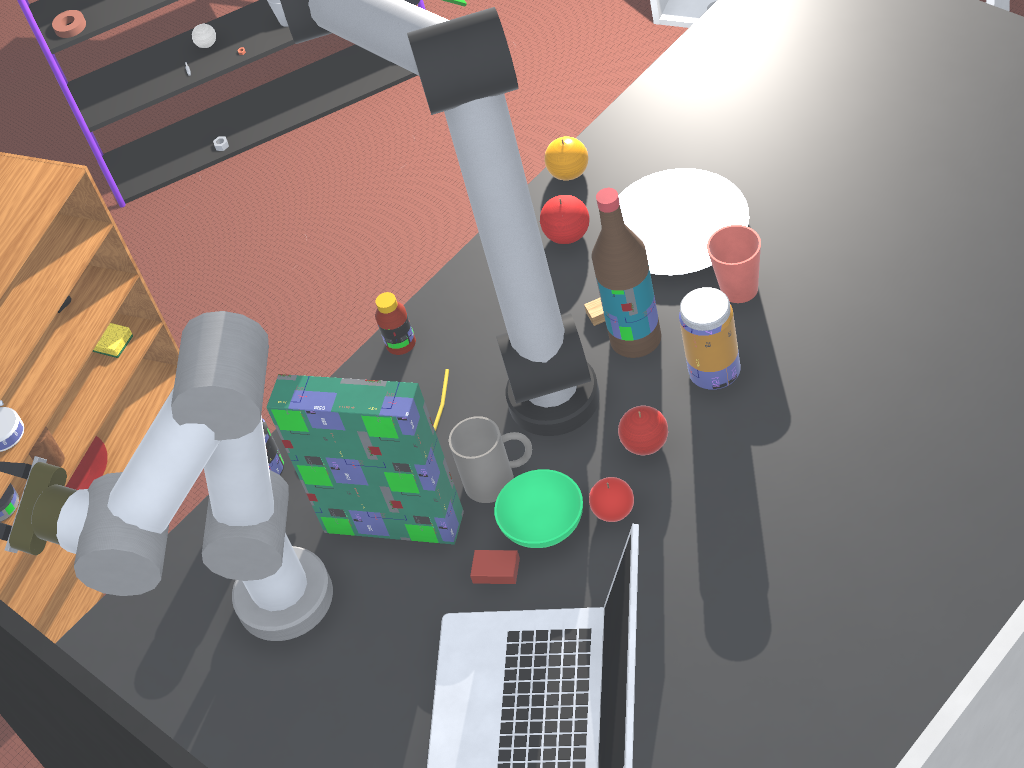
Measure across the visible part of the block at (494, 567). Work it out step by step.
Actual span: about 6.3 cm
Edges: (472, 567), (518, 567)
Span in pixels = 518 - 472 = 46 px
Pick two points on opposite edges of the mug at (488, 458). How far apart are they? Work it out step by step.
Actual span: about 10.9 cm
Edges: (452, 429), (512, 478)
Span in pixels = sqrt((512 - 452)^2 + (478 - 429)^2) = 77 px
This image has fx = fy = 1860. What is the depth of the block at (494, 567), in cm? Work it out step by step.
Depth = focal length * actual span / span in pixels = 1860 * 6.3 / 46 = 254.7 cm
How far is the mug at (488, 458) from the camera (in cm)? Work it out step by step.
Depth = focal length * actual span / span in pixels = 1860 * 10.9 / 77 = 263.3 cm
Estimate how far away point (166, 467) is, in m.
2.165
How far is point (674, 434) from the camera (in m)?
2.602
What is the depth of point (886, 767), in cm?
223.8
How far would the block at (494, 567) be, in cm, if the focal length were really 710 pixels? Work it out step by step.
Depth = focal length * actual span / span in pixels = 710 * 6.3 / 46 = 97.2 cm
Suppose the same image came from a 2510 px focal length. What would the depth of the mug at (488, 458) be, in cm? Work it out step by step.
Depth = focal length * actual span / span in pixels = 2510 * 10.9 / 77 = 355.3 cm
